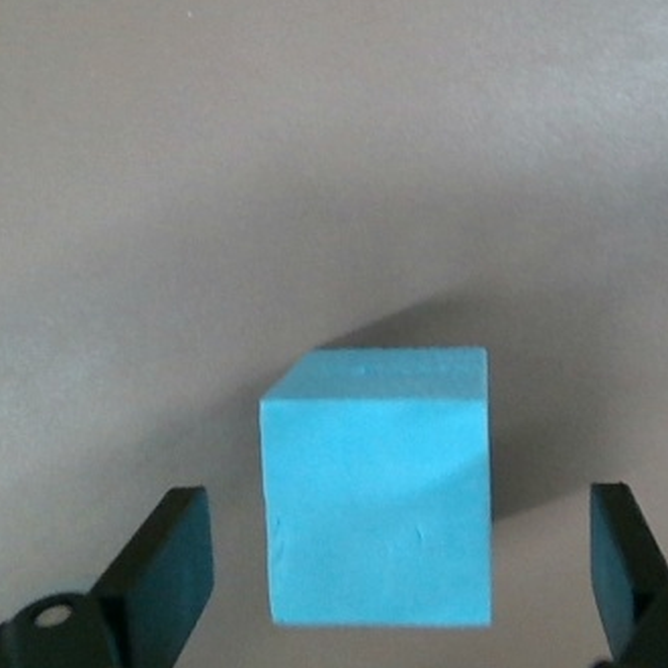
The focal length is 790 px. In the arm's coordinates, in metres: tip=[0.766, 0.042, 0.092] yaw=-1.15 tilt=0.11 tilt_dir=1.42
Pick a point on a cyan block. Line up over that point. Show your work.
Cyan block: pixel (381, 513)
Spot straight below the gripper: (424, 438)
Error right in the picture ≈ -0.011 m
Error up in the picture ≈ -0.020 m
Picture right, in the arm's axes = (cos(yaw), sin(yaw)) = (cos(-1.15), sin(-1.15)) = (0.408, -0.913)
Picture up, in the arm's axes = (-sin(yaw), cos(yaw)) = (0.913, 0.408)
Move = error right * picture right + error up * picture up = -0.011 * (0.408, -0.913) + (-0.020) * (0.913, 0.408) = (-0.023, 0.002) m
Target = tip + move = (0.766, 0.042) + (-0.023, 0.002) = (0.743, 0.044) m
Distance to move = sqrt((-0.023)^2 + 0.002^2) = 0.023 m
Lined up already (within 0.02 m)? 0.023 >= 0.02, so no
